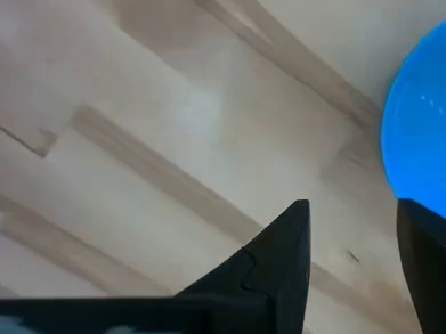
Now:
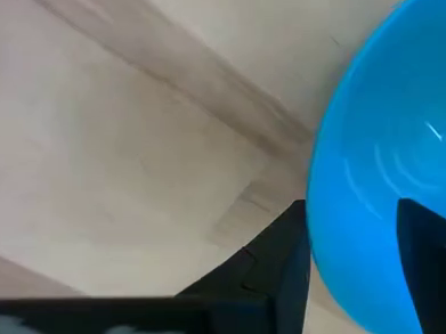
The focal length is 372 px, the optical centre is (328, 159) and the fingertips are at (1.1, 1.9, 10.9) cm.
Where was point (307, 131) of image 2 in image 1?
[378, 110]
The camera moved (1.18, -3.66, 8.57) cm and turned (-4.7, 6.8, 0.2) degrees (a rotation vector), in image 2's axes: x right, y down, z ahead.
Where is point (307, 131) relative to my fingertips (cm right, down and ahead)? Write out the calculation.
Match in image 1: (378, 110)
Lens distortion: small
With the camera's turn undone = (378, 110) rotated by (4.7, -6.8, -0.2) degrees = (334, 79)
Disparity in y = 79 - 131 = -52 px
Pixels from centre = 79 - 159 = -80 px
Depth = (focal length × move down - pixels from centre × move ahead) / disparity = (372 × (-3.66) - (-80) × 8.57) / (-52) = (-1361.52 - (-685.6)) / (-52) = -675.92 / (-52) = 13.0 cm
Right of the camera = (x - centre x) × depth / focal length = (307 - 328) × 13.0 / 372 = -0.7 cm
Down from the camera = (y - centre y) × depth / focal length = (131 - 159) × 13.0 / 372 = -1.0 cm
Offset = (right, down, depth) - fingertips = (-0.7, -1.0, 13.0) - (1.1, 1.9, 10.9) = (-1.8, -2.9, 2.1) cm
Between the fingers? no
